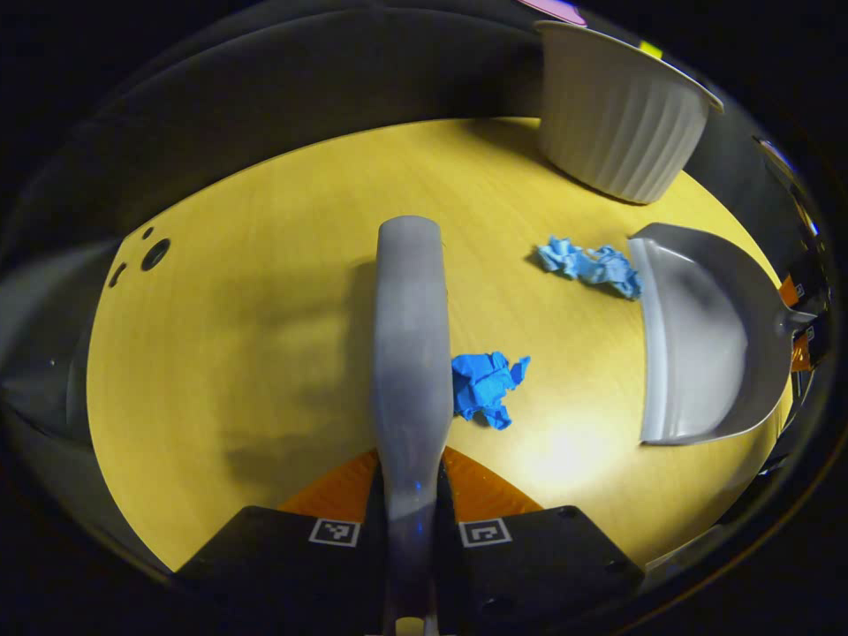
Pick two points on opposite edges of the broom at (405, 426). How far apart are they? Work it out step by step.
Real size ≈ 3.1 cm
Edges: (374, 426), (450, 426)
Apparent size = 450 − 374 = 76 px
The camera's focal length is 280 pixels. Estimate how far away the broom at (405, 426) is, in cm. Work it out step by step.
Distance from the camera = focal length × real size ÷ apparent size = 280 × 3.1 ÷ 76 = 11.4 cm
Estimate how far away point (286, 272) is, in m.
0.203
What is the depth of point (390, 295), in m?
0.128
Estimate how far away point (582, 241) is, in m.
0.200
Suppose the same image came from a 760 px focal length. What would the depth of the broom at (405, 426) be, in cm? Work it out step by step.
Distance from the camera = focal length × real size ÷ apparent size = 760 × 3.1 ÷ 76 = 31.0 cm
